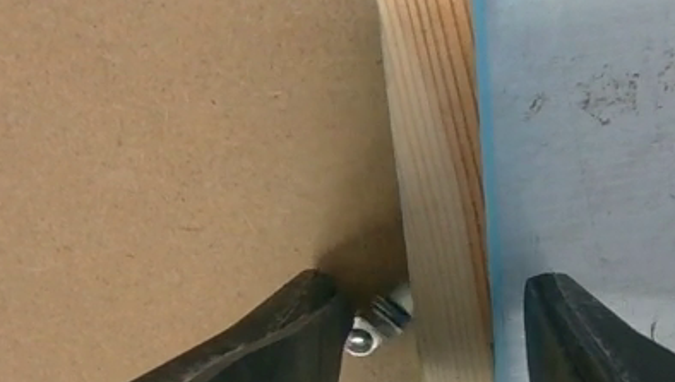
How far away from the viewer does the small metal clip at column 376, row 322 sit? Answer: 153 mm
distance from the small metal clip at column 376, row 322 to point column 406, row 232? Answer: 25 mm
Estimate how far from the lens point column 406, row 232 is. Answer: 138 mm
